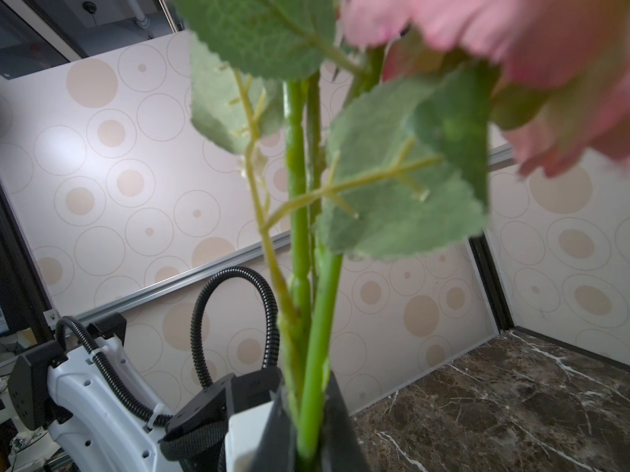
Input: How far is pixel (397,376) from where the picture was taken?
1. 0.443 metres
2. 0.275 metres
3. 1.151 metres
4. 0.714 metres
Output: 4
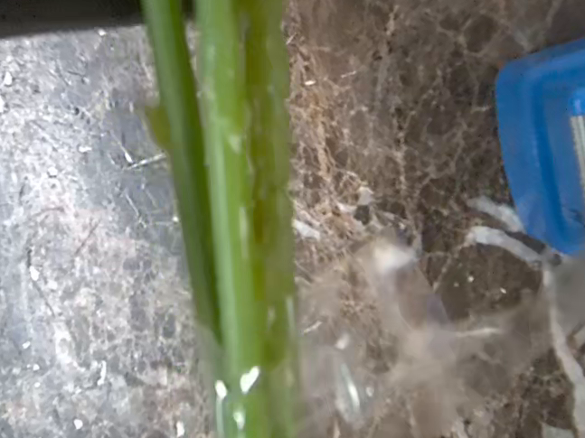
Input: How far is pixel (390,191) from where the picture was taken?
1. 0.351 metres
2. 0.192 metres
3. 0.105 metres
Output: 2
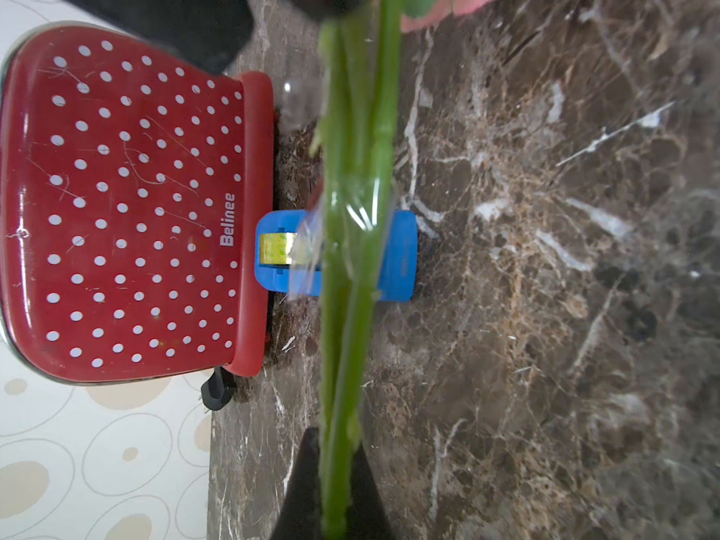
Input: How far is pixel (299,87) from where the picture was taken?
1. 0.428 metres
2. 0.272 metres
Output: 2
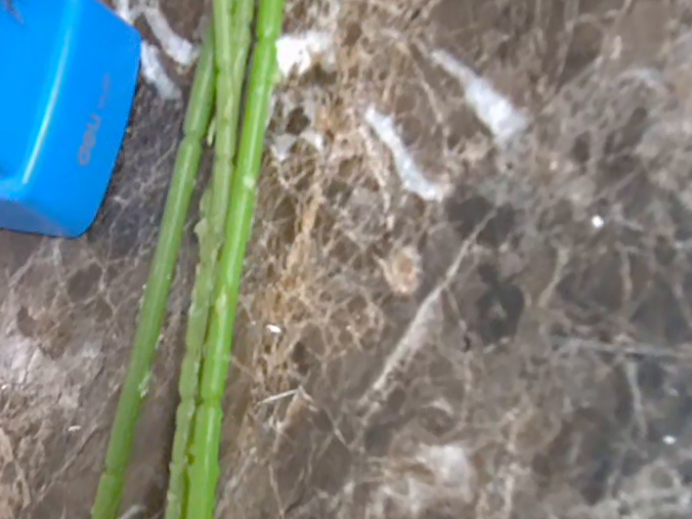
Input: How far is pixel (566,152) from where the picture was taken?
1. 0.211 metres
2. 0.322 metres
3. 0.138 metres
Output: 3
